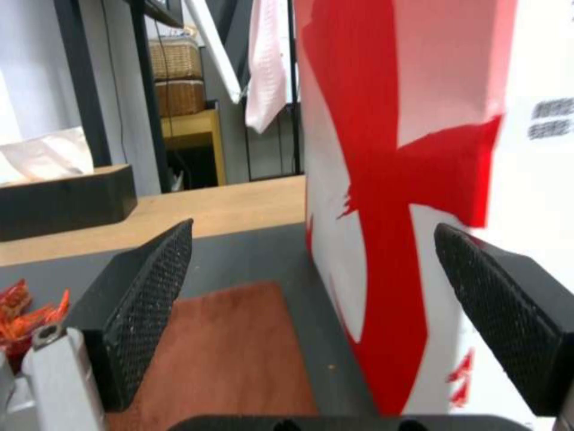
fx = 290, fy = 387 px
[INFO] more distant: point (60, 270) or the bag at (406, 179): point (60, 270)
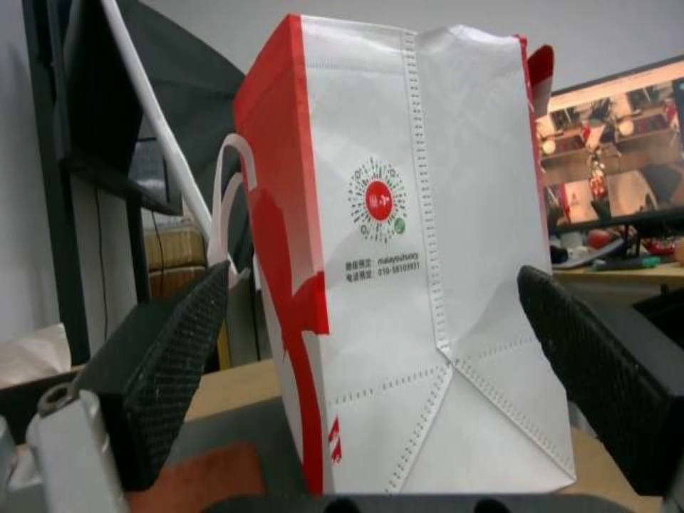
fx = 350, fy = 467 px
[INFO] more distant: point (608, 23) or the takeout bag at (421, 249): point (608, 23)
